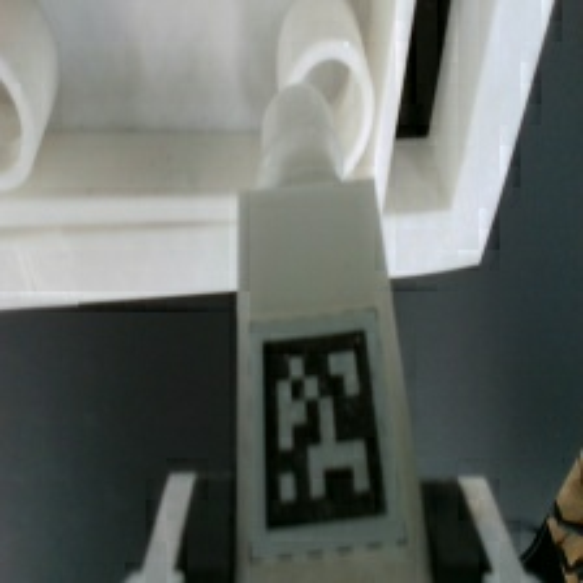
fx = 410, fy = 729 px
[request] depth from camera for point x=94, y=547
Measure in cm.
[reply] Maybe 30.4 cm.
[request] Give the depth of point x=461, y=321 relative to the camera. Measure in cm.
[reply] Approximately 24.4 cm.
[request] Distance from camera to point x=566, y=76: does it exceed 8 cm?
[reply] Yes
